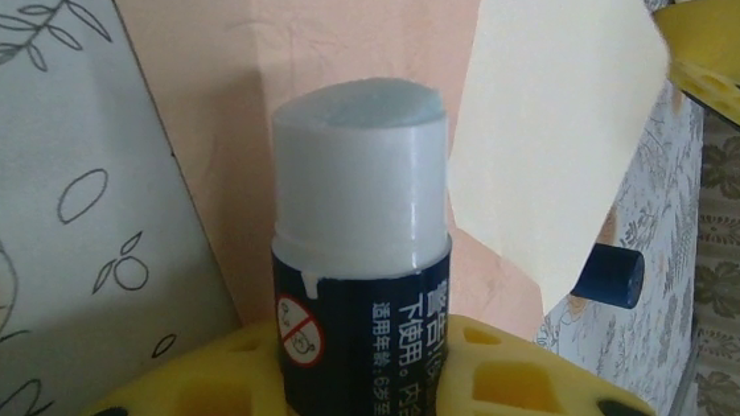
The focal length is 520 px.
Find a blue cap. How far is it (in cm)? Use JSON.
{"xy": [609, 275], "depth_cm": 21.3}
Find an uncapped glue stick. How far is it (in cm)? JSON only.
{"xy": [362, 197], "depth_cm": 6.0}
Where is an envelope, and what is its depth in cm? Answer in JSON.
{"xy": [307, 13], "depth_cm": 9.5}
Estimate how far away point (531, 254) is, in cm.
17.9
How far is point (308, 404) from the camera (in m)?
0.069
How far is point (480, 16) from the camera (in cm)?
14.2
